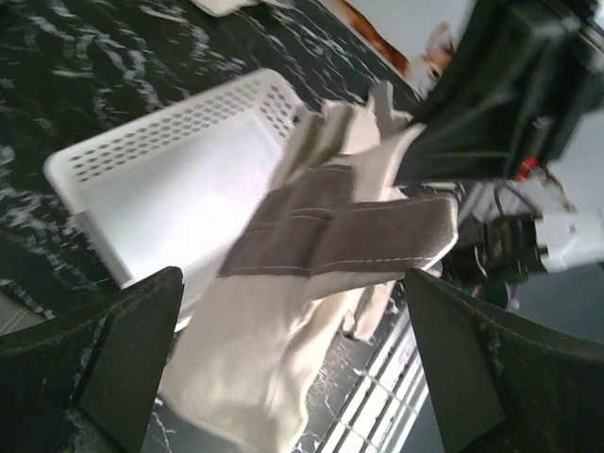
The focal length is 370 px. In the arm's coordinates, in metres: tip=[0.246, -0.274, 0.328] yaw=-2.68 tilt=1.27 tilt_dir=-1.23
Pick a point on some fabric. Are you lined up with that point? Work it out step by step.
Fabric: at (319, 241)
Spot straight below the gripper: (256, 301)
Offset right in the image ≈ 0.025 m
Offset up in the image ≈ 0.027 m
Image right, in the arm's axes = (cos(yaw), sin(yaw)) = (cos(-2.68), sin(-2.68)) = (-0.895, -0.445)
Image up, in the arm's axes = (-sin(yaw), cos(yaw)) = (0.445, -0.895)
Move = offset right * image right + offset up * image up = 0.025 * (-0.895, -0.445) + 0.027 * (0.445, -0.895) = (-0.010, -0.035) m
Target = tip + move = (0.246, -0.274) + (-0.010, -0.035) = (0.236, -0.309) m
Distance to move = sqrt((-0.010)^2 + (-0.035)^2) = 0.036 m
Lined up (within 0.02 m)? 0.036 >= 0.02, so no
